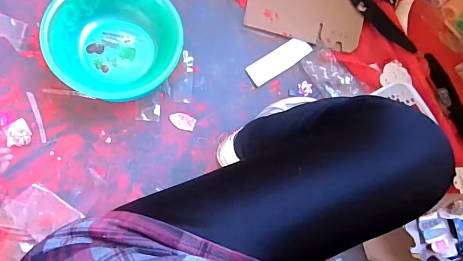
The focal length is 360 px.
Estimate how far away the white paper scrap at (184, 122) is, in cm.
76.8
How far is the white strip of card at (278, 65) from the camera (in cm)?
80.1
